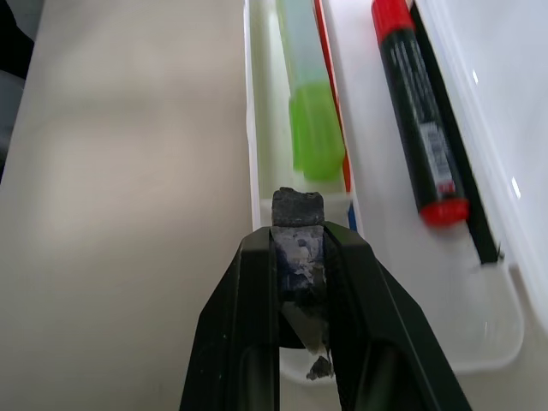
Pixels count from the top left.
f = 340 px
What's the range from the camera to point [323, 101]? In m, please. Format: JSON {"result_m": 0.15}
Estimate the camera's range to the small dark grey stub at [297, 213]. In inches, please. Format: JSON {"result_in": 4}
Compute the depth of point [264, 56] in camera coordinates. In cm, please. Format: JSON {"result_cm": 17}
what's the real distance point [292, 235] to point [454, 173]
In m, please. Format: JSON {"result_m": 0.09}
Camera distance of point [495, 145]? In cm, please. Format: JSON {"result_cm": 14}
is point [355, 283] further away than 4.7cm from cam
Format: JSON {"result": true}
